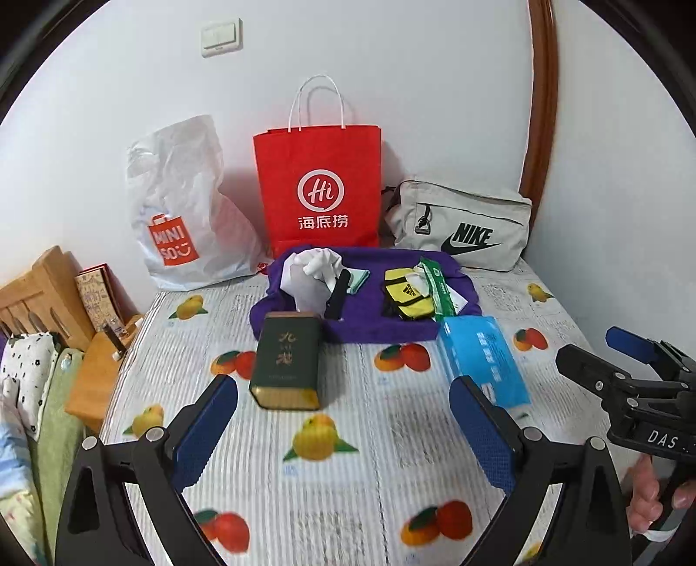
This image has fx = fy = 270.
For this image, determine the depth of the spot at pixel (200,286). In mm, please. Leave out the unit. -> 488
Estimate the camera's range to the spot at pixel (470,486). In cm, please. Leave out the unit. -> 23.2
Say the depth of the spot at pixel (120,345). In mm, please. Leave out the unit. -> 558
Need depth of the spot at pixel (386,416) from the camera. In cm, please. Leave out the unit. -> 31.4
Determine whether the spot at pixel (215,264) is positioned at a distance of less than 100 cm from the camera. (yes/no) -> yes
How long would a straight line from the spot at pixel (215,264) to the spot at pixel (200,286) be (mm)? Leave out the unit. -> 73
